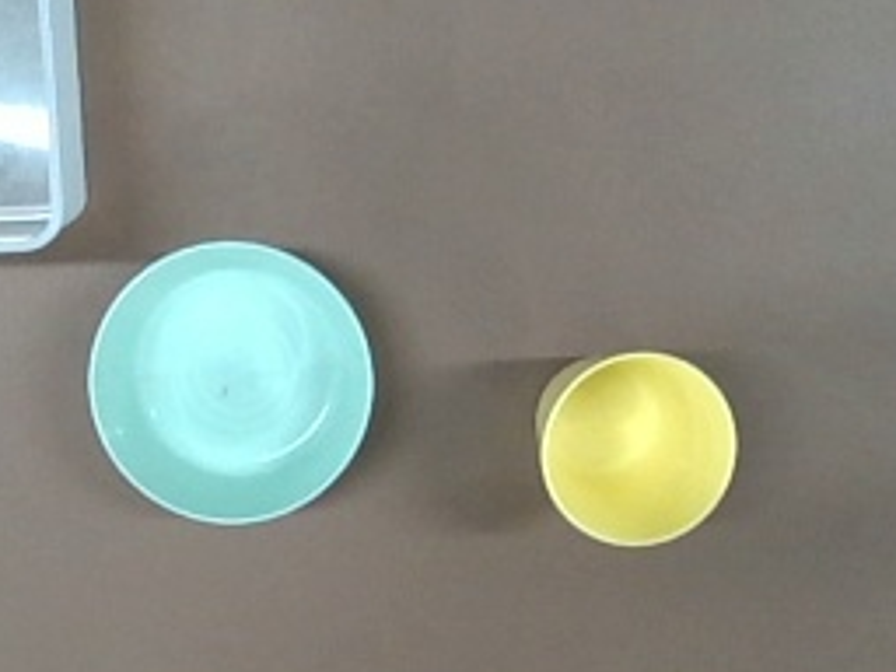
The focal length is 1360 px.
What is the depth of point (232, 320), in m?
0.611
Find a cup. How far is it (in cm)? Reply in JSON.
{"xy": [635, 428], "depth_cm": 59.9}
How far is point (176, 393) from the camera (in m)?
0.615
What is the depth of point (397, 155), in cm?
60.0
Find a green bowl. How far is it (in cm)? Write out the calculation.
Location: (229, 376)
Edges: (105, 320), (358, 447)
Apparent size = √((358 − 105)² + (447 − 320)²) = 283 px
Real size ≈ 12.2 cm
Distance = focal length × real size / apparent size = 1360 × 12.2 / 283 = 58.6 cm
